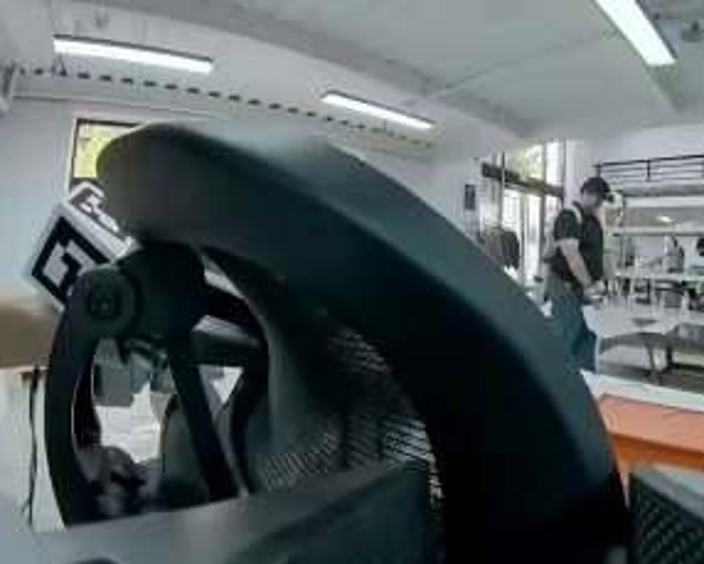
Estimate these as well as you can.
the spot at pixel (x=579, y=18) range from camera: 196 centimetres.
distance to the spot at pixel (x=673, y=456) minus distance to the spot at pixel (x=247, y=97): -406 centimetres.
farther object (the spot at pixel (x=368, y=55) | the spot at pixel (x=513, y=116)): The spot at pixel (x=513, y=116).
